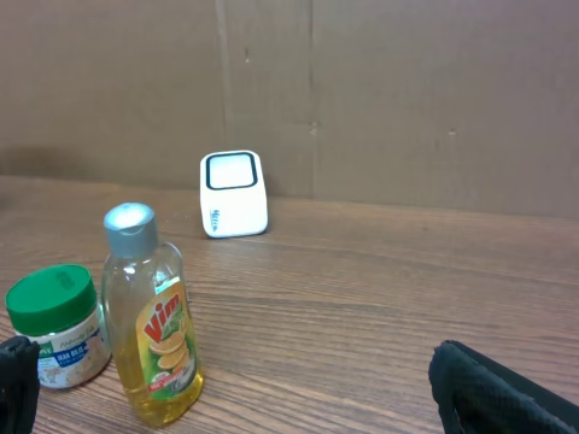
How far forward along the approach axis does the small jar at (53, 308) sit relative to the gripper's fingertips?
6.5 inches

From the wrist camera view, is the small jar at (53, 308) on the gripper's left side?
Yes

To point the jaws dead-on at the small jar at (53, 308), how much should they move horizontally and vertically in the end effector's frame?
Left: 5.7 inches and down: 4.5 inches

